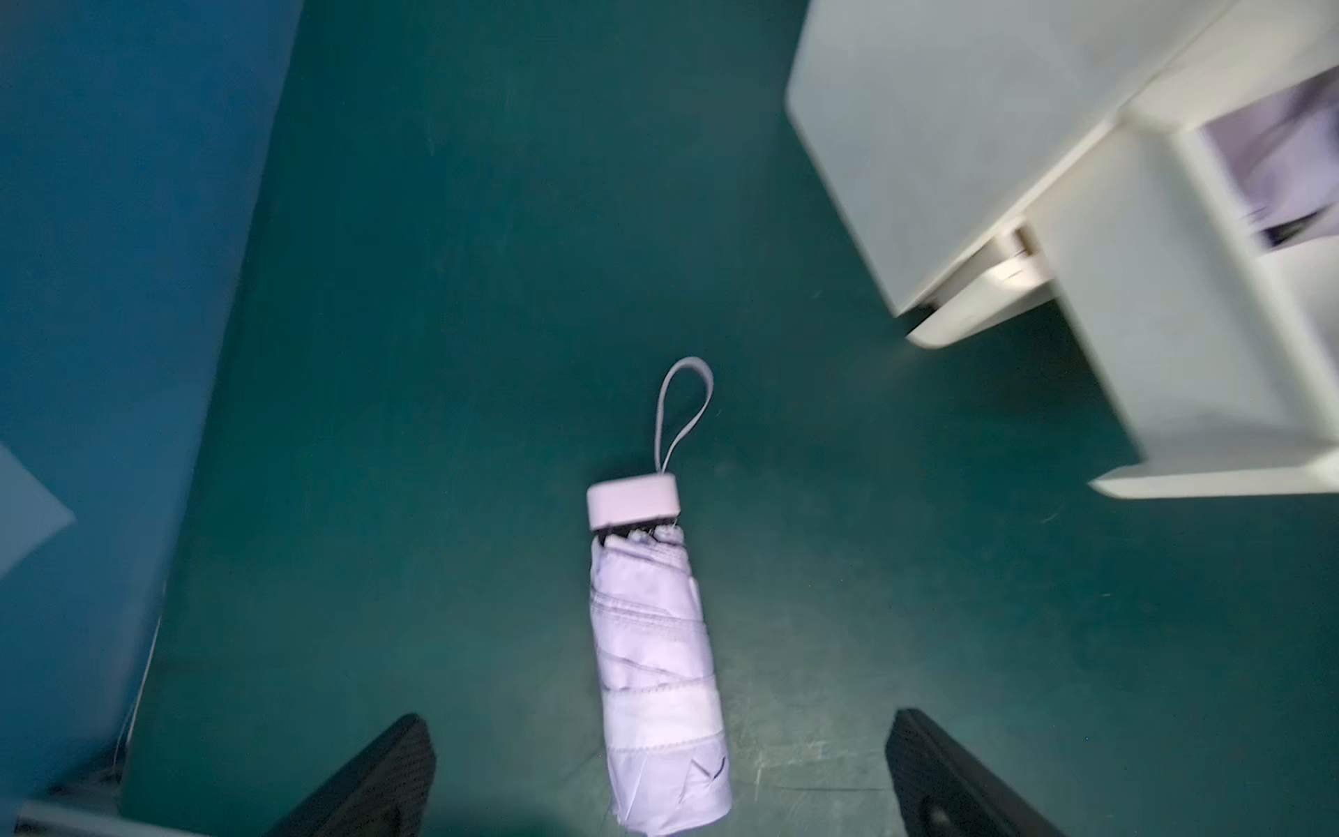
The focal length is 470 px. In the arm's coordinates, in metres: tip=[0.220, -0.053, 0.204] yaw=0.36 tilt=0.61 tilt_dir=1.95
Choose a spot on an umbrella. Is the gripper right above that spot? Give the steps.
Umbrella: at (667, 757)
Spot straight below the gripper: (666, 585)
Offset right in the image ≈ -0.001 m
Offset up in the image ≈ -0.082 m
Image right, in the arm's axes = (cos(yaw), sin(yaw)) = (cos(0.36), sin(0.36)) = (0.936, 0.352)
Image up, in the arm's axes = (-sin(yaw), cos(yaw)) = (-0.352, 0.936)
Move = offset right · image right + offset up · image up = -0.001 · (0.936, 0.352) + (-0.082) · (-0.352, 0.936) = (0.028, -0.077) m
Target = tip + move = (0.220, -0.053) + (0.028, -0.077) = (0.248, -0.130) m
Length of the move = √(0.028² + (-0.077)²) = 0.082 m
Lined up (within 0.02 m)? 0.082 ≥ 0.02, so no
